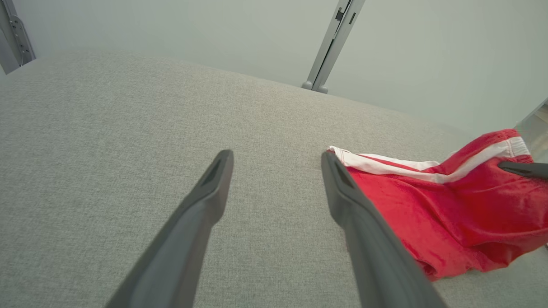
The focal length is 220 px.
- the shorts @ 433,208 distance from viewpoint: 30.0 centimeters
- farther-by point 153,163 vs point 98,221: 5.1 centimeters
- measured depth of point 389,92: 88.9 centimeters
- point 99,165 vs point 481,116 farther: point 481,116
